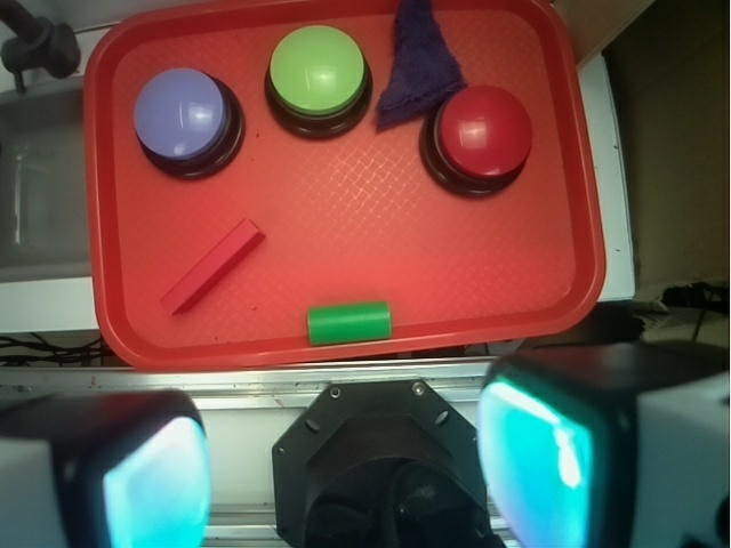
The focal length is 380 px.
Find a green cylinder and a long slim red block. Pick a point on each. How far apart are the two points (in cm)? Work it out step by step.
Green cylinder: at (348, 323), depth: about 27.4 cm
Long slim red block: at (214, 266), depth: about 27.5 cm
Offset across the image: about 10.7 cm
Depth offset = 27.5 - 27.4 = 0.1 cm
Total distance = sqrt(offset across the image^2 + depth offset^2) = sqrt(10.7^2 + 0.1^2) = 10.7 cm
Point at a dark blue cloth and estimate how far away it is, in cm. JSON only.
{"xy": [417, 63], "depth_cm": 29.2}
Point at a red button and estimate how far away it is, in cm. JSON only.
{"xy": [482, 136], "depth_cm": 27.3}
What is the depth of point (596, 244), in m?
0.30
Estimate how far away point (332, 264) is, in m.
0.30
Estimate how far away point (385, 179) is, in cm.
30.6
